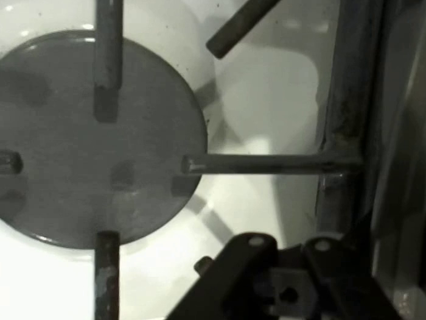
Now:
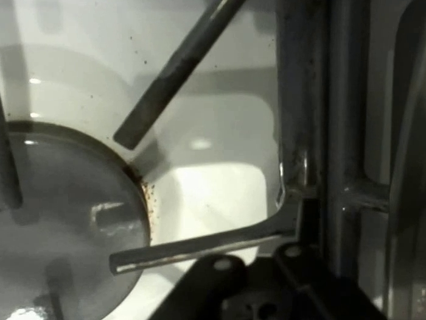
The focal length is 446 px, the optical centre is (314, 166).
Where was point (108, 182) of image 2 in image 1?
[179, 98]
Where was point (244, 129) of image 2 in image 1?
[291, 85]
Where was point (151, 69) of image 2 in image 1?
[221, 13]
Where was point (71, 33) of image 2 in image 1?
out of view
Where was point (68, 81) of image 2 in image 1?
[149, 9]
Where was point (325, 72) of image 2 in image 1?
[380, 33]
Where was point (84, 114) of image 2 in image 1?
[157, 42]
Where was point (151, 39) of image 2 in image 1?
out of view
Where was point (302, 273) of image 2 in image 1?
on the gripper
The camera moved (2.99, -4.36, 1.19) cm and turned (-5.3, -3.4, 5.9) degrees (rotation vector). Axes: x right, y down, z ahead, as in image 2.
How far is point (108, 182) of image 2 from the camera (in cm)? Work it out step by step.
Same point in image 1: (179, 98)
Lens distortion: small
With the camera's turn undone = (179, 98) rotated by (5.3, 3.4, -5.9) degrees = (197, 70)
Shift in y = 70 − 182 = -112 px
Pixels from centre = 70 − 166 = -96 px
Depth = (focal length × move down − pixels from centre × move ahead) / shift = (446 × (-4.36) − (-96) × 1.19) / (-112) = (-1944.56 − (-114.24)) / (-112) = -1830.32 / (-112) = 16.3 cm
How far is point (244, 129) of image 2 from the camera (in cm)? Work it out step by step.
Same point in image 1: (291, 85)
Lens distortion: small
With the camera's turn undone = (291, 85) rotated by (5.3, 3.4, -5.9) degrees = (307, 43)
Shift in y = 43 − 129 = -86 px
Pixels from centre = 43 − 166 = -123 px
Depth = (focal length × move down − pixels from centre × move ahead) / shift = (446 × (-4.36) − (-123) × 1.19) / (-86) = (-1944.56 − (-146.37)) / (-86) = -1798.19 / (-86) = 20.9 cm
